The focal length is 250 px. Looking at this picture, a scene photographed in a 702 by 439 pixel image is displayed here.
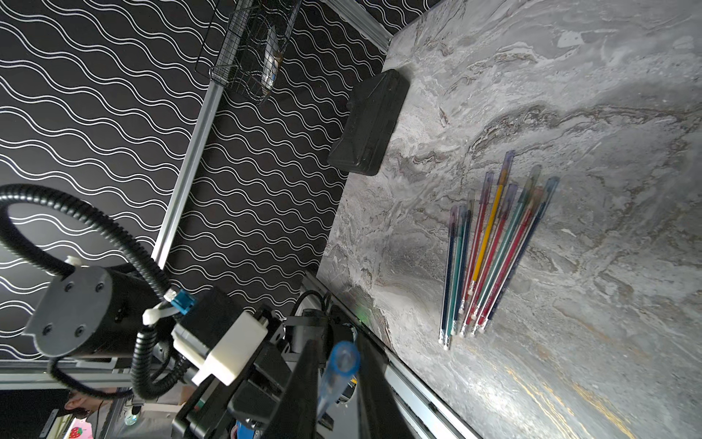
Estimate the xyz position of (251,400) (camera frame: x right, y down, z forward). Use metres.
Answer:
(-0.068, 0.133, 0.188)

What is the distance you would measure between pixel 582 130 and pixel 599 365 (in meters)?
0.23

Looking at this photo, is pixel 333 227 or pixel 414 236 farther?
pixel 333 227

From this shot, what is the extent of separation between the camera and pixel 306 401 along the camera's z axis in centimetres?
6.6

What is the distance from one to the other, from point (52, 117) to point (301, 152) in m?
0.50

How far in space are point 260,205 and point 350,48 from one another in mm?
527

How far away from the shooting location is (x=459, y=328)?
340mm

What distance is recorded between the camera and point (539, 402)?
0.25m

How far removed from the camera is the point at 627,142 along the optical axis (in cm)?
25.3

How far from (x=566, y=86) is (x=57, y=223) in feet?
2.93

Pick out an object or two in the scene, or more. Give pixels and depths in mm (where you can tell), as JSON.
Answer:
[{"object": "translucent blue protective cover", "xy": [339, 370]}, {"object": "pencils", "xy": [490, 258], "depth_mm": 329}]

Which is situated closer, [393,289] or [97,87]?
[393,289]

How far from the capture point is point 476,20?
1.562ft

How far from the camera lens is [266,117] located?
2.179 ft

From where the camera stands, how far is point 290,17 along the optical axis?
0.65 metres

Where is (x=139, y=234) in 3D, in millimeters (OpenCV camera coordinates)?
(-455, 42, 556)

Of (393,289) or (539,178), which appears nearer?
(539,178)

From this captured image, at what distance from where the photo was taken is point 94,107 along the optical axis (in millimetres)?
497
